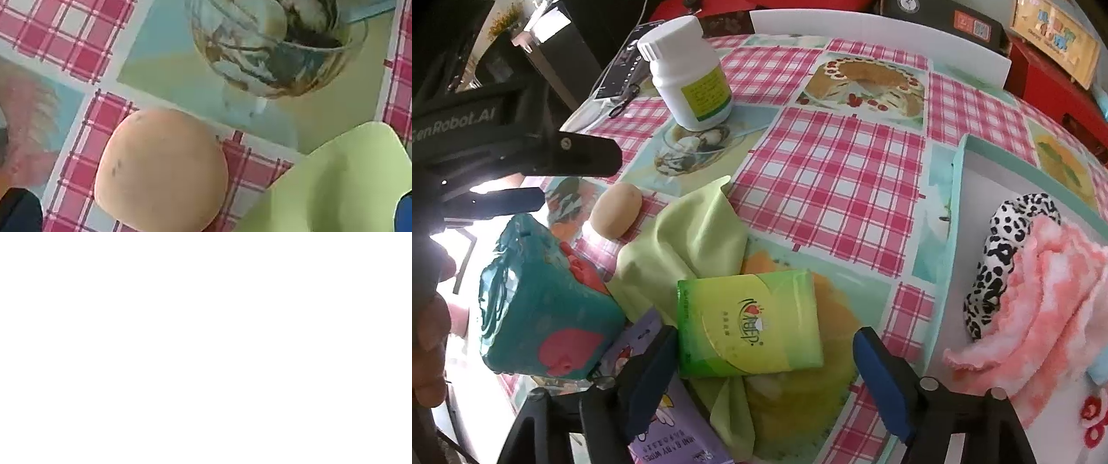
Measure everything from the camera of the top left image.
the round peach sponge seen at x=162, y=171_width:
4.9 centimeters
